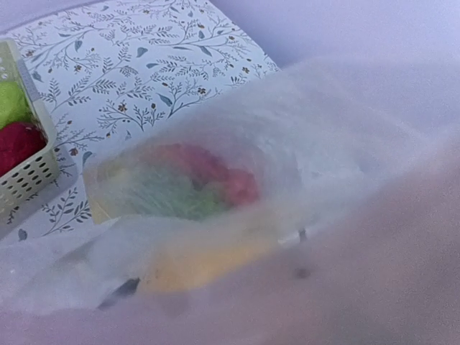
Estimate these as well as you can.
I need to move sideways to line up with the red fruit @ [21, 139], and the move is 20.7 centimeters to the left.
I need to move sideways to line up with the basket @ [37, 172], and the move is 20.0 centimeters to the left.
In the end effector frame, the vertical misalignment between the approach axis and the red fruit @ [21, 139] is 3.4 centimeters up.
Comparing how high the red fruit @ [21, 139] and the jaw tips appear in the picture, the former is higher.
